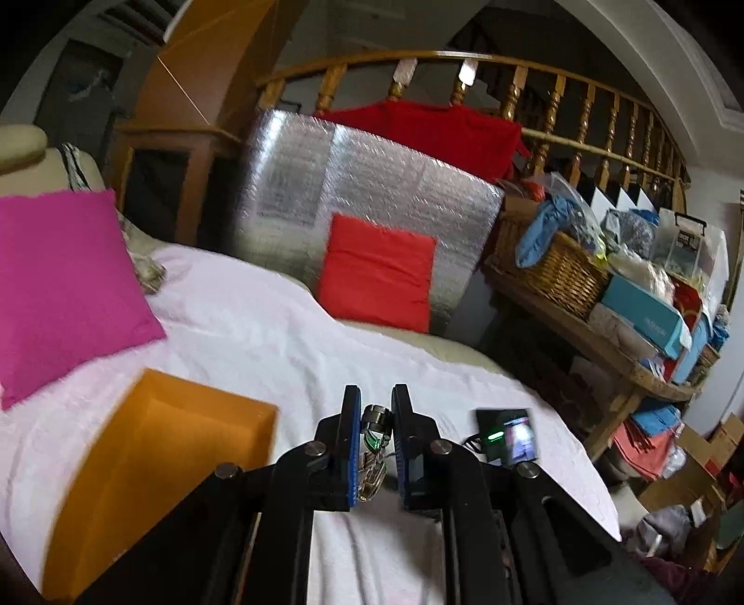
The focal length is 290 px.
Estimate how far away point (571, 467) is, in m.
0.437
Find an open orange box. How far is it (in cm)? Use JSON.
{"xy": [158, 469], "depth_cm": 22.1}
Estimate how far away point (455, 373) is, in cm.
67.2
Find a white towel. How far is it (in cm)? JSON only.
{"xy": [279, 335], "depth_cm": 58.2}
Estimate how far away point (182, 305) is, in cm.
52.8
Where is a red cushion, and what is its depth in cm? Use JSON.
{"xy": [381, 269], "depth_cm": 95.6}
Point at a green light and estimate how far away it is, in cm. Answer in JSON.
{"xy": [494, 437], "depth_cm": 19.9}
